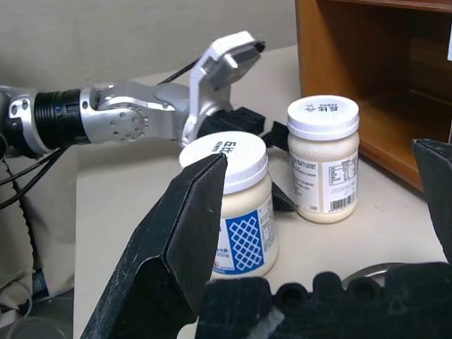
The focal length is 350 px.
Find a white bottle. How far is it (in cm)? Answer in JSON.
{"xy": [322, 124], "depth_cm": 24.2}
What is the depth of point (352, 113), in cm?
25.4
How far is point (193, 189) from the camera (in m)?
0.09
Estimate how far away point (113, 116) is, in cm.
31.9
